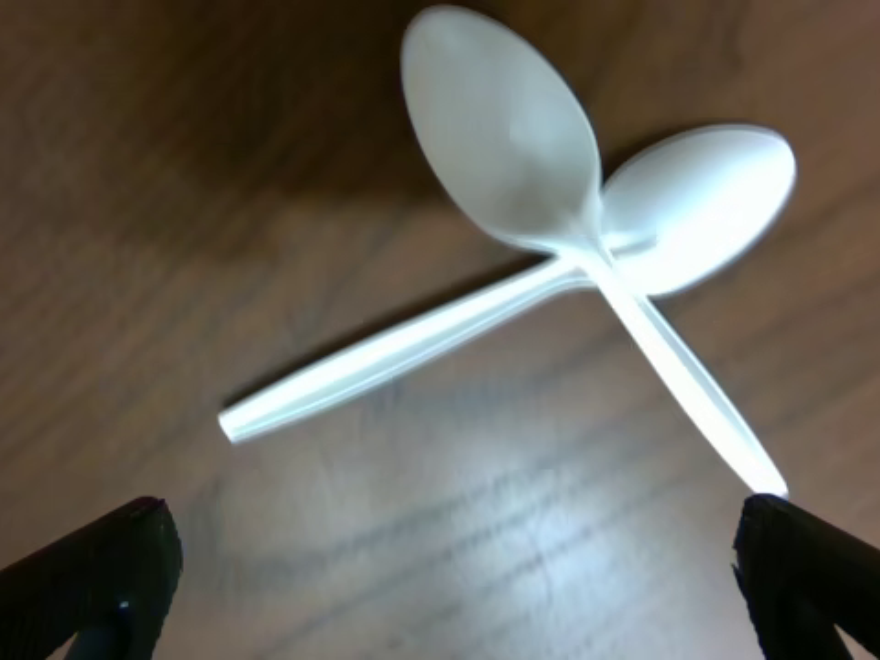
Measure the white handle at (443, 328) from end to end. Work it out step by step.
Actual span ≈ 10.6 cm
Opposite edges: (224, 432), (572, 268)
Apparent span = sqrt((572 - 224)^2 + (432 - 268)^2) = 385 px
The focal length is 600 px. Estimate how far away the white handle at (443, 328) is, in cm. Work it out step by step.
Depth = focal length * actual span / apparent span = 600 * 10.6 / 385 = 16.5 cm
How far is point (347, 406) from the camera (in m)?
0.167
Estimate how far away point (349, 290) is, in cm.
15.9
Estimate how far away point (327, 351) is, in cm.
16.3
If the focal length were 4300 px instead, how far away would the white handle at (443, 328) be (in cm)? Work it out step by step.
Depth = focal length * actual span / apparent span = 4300 * 10.6 / 385 = 118.4 cm
